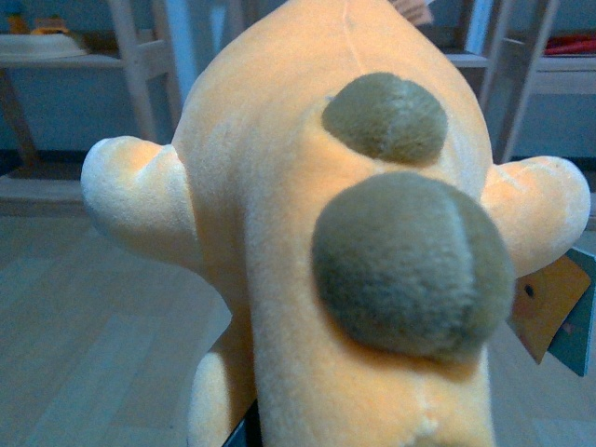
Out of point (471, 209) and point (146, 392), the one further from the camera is point (146, 392).
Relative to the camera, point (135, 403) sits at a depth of 65.0 cm.
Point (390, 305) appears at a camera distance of 4.4 cm.
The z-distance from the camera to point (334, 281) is 4.9 cm.
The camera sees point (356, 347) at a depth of 5.0 cm.
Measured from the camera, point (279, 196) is 6.2 cm away.
